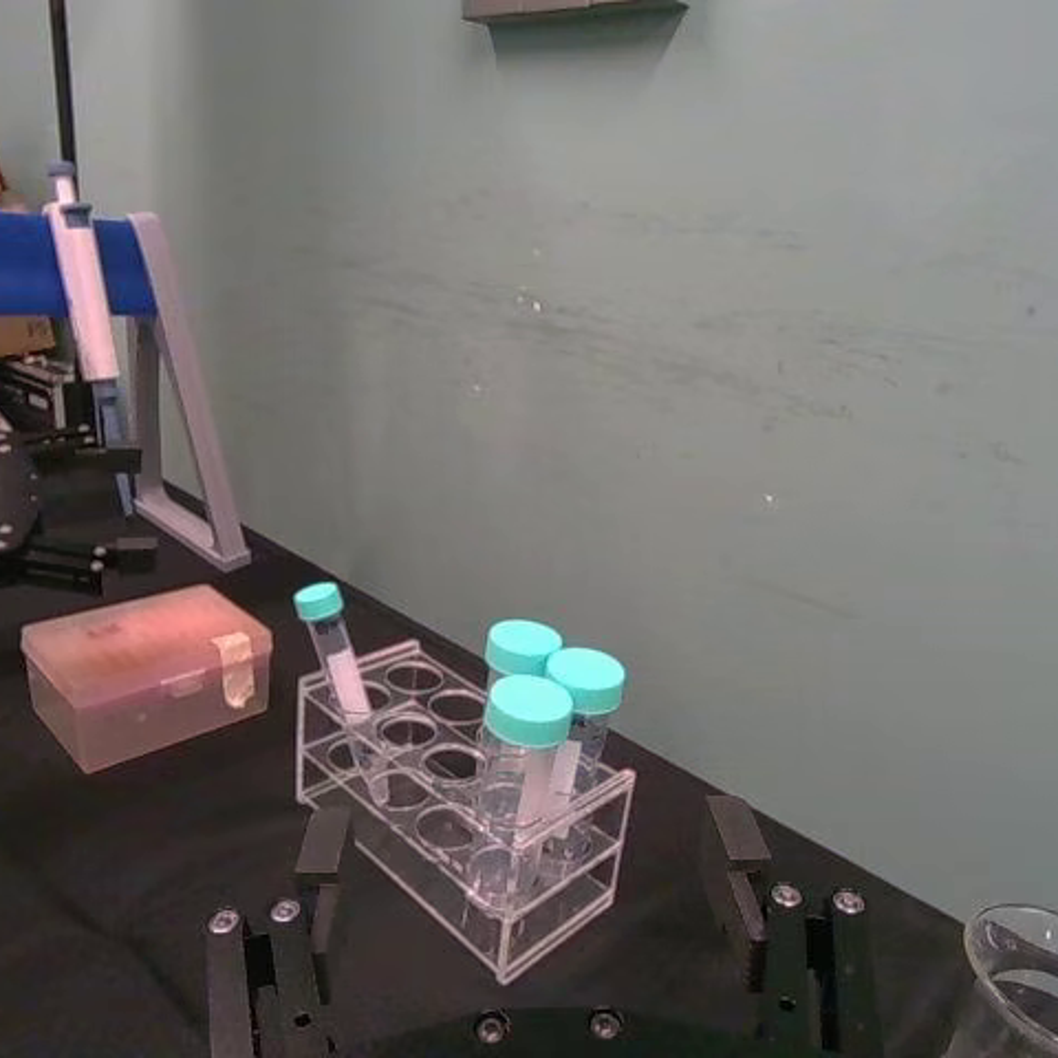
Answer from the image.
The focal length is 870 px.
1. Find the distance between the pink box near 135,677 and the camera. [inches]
18.2 in
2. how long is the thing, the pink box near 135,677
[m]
0.133 m
